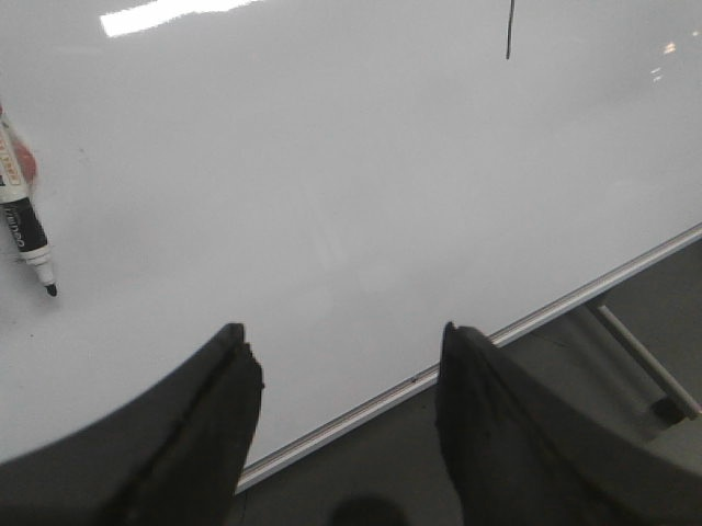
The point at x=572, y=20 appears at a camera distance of 42.1 cm.
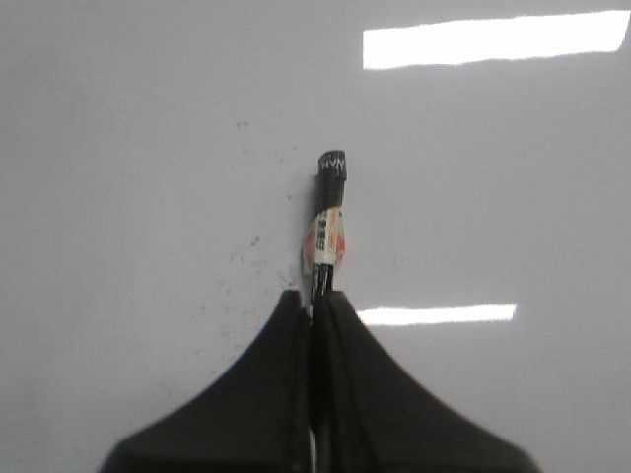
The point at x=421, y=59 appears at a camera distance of 38.6 cm.
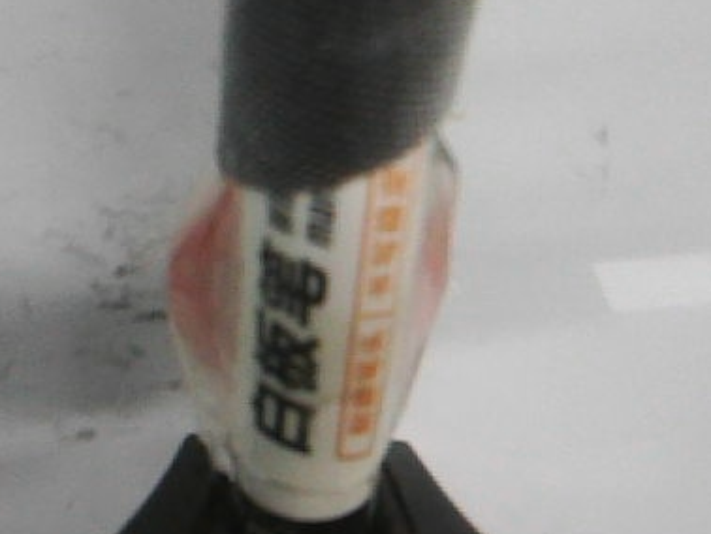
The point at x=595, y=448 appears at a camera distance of 18.1 cm.
